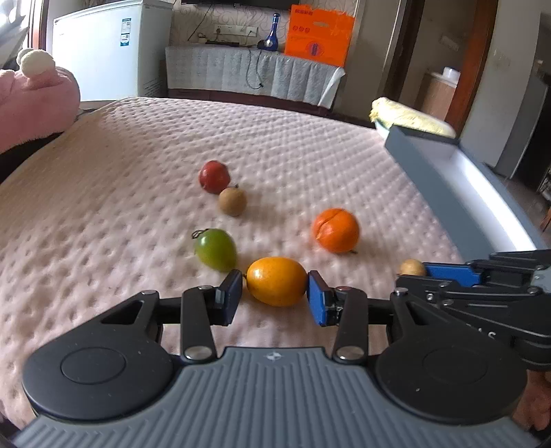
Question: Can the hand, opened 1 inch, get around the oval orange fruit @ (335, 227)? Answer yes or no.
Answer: No.

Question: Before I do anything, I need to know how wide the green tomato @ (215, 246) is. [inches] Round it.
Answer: 1 inch.

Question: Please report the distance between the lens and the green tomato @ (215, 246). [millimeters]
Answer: 173 millimeters.

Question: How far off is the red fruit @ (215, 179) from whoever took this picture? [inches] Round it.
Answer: 10 inches.

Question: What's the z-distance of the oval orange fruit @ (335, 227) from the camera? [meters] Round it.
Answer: 0.20 meters.

